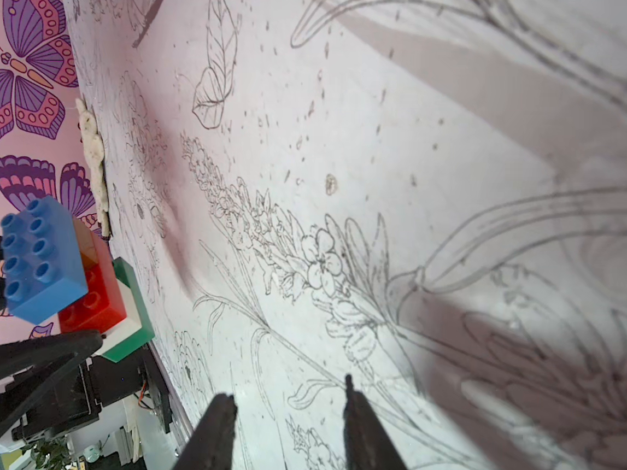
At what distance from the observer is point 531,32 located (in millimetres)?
62

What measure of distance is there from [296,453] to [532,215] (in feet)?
0.510

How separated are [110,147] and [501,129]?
1.542 feet

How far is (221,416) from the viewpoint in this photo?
0.282 ft

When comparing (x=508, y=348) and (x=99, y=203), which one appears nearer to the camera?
(x=508, y=348)

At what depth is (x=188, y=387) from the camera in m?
0.349

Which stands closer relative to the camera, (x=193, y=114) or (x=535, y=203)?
(x=535, y=203)

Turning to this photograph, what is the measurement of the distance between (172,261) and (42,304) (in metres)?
0.115

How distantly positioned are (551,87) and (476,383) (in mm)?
60

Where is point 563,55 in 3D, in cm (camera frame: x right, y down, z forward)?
(3.9, -2.7, 5.9)

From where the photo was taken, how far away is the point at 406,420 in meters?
0.112

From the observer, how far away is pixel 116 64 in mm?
310

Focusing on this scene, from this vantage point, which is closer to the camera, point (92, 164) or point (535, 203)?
point (535, 203)

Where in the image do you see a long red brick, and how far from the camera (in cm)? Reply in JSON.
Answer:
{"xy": [94, 307], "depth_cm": 21.3}

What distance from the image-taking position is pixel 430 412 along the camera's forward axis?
0.339ft

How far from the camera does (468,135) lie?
2.95 inches

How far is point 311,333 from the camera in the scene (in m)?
0.143

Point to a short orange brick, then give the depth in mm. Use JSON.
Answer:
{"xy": [89, 242], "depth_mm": 229}

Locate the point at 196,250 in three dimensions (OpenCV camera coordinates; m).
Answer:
(-0.077, 0.009, 0.237)
